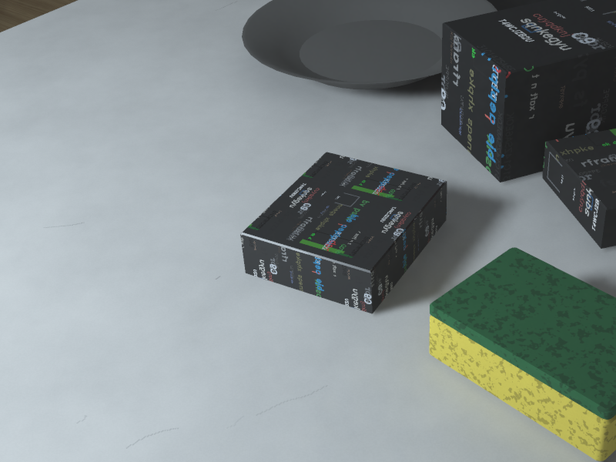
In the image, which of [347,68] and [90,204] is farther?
[347,68]

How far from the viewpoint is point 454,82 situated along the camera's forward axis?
0.59 m

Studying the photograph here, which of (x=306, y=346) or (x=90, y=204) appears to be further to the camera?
(x=90, y=204)

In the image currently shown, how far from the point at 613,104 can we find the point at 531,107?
57 millimetres

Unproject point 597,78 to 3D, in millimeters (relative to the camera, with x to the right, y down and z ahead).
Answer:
(166, -88, 550)

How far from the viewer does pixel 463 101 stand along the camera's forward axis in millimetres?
587

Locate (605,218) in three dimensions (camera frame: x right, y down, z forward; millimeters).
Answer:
(154, -7, 497)

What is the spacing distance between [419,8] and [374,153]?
0.672ft

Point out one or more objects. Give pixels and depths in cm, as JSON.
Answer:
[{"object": "plate", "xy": [355, 38], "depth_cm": 73.8}]

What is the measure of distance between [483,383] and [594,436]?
5.8cm

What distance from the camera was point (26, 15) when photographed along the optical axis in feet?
8.31

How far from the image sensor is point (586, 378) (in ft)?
1.28

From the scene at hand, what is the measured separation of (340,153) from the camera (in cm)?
61.0

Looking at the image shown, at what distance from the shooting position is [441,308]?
0.43 m

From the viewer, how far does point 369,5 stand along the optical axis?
2.538ft

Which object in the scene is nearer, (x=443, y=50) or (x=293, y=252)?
(x=293, y=252)

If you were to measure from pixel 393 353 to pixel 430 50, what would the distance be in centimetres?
32.4

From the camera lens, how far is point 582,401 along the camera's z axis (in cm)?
38.4
